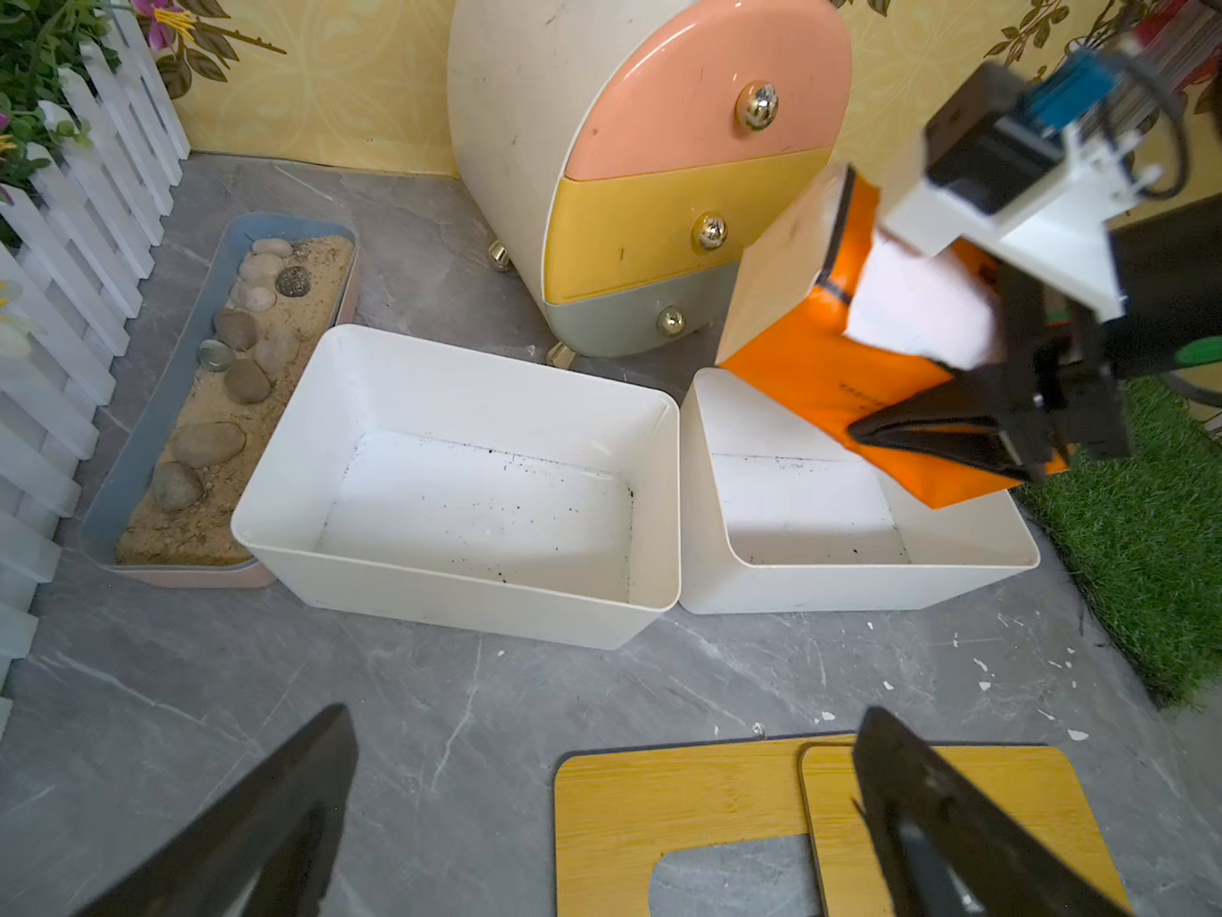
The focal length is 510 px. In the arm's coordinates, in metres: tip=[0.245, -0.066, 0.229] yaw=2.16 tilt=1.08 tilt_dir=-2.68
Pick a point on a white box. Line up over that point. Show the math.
White box: pixel (463, 488)
Spot straight below the gripper: (501, 786)
Offset right in the picture ≈ -0.043 m
Offset up in the picture ≈ 0.167 m
Picture right, in the arm's axes = (cos(yaw), sin(yaw)) = (cos(2.16), sin(2.16)) = (-0.556, 0.831)
Picture up, in the arm's axes = (-sin(yaw), cos(yaw)) = (-0.831, -0.556)
Move = offset right × picture right + offset up × picture up = -0.043 × (-0.556, 0.831) + 0.167 × (-0.831, -0.556) = (-0.115, -0.129) m
New position = tip + move = (0.245, -0.066) + (-0.115, -0.129) = (0.130, -0.195) m
Distance to move = √((-0.115)² + (-0.129)²) = 0.173 m
Lined up already (within 0.02 m)? 0.173 ≥ 0.02, so no
